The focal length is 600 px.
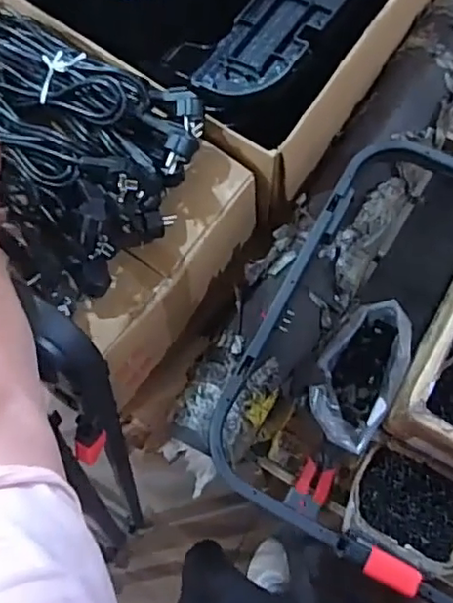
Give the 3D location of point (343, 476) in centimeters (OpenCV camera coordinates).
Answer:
(17.8, 26.8, 90.4)

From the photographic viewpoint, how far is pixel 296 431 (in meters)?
0.910

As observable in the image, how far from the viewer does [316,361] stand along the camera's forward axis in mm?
819

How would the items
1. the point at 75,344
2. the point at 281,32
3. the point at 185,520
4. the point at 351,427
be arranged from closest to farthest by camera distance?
1. the point at 75,344
2. the point at 281,32
3. the point at 351,427
4. the point at 185,520

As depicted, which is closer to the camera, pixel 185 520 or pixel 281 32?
pixel 281 32

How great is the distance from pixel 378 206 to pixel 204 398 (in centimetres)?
33.1

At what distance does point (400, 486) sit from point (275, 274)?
13.81 inches

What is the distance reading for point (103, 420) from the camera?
0.734m

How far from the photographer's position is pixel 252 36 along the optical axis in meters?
0.771

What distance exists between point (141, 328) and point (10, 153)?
247mm

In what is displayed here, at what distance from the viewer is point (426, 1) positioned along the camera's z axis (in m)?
0.873

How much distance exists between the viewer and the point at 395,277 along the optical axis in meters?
1.042

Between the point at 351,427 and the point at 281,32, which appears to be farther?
the point at 351,427

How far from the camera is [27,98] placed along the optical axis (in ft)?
2.409

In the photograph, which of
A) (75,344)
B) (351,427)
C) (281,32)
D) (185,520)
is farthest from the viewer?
(185,520)

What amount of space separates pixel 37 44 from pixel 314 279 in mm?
436

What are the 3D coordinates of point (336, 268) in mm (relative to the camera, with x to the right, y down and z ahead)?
(141, -41, 759)

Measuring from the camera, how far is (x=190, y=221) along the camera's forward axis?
2.362 feet

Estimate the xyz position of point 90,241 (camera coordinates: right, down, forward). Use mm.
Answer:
(-146, -64, 647)

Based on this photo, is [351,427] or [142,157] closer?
[142,157]

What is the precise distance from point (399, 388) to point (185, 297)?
12.31 inches

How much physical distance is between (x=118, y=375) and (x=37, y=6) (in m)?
0.499

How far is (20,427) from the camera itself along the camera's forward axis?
15.47 inches
